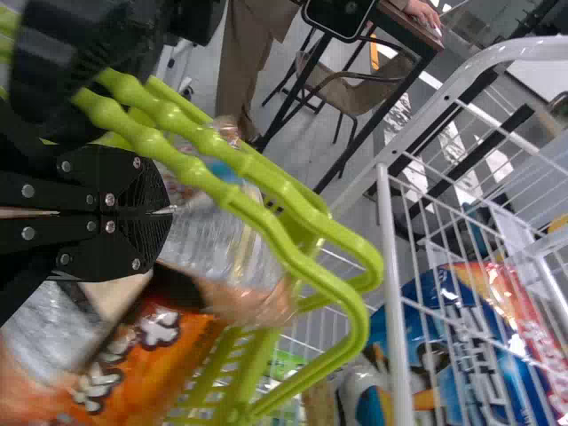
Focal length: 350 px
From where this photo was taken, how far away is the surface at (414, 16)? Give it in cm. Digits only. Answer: 105.4
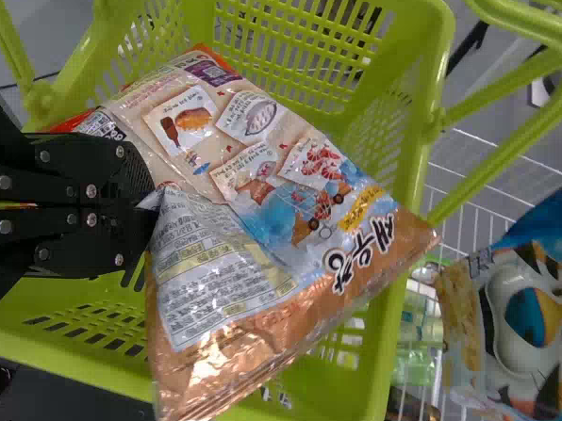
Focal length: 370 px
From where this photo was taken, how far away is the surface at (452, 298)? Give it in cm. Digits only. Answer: 44.0
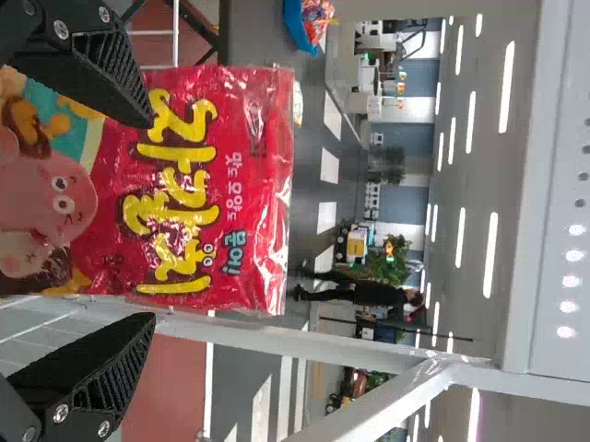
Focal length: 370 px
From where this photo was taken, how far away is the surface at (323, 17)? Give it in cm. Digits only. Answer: 139.7
